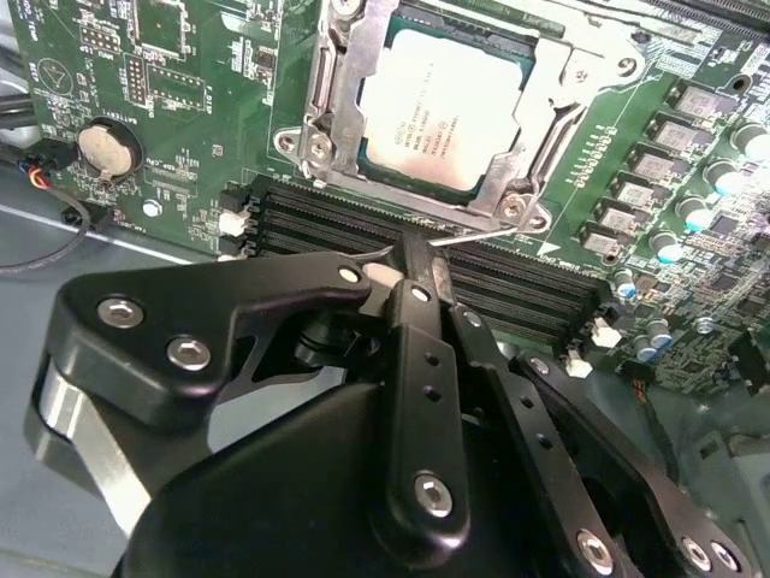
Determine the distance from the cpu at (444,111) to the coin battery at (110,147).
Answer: It comes to 12.5 centimeters.
